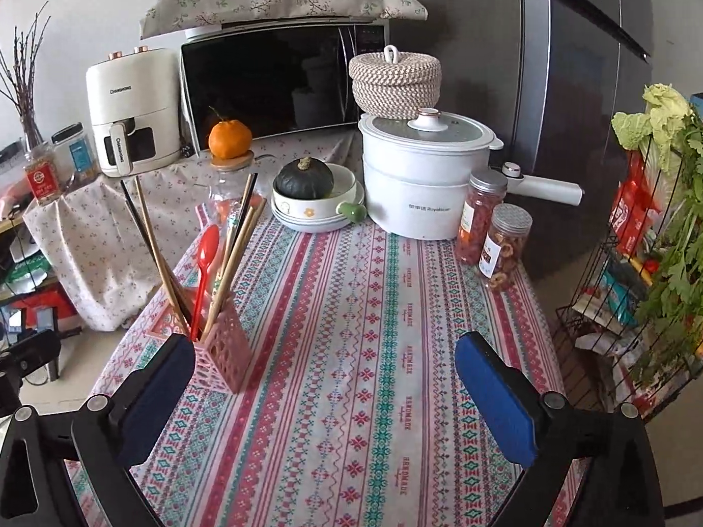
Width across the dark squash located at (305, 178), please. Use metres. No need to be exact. It's about 0.10 m across.
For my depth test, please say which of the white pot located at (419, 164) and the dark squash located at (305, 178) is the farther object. The dark squash, by depth.
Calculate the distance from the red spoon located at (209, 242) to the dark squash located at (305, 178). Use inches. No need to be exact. approx 11 in
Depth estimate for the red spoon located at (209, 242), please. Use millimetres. Looks like 282 mm.
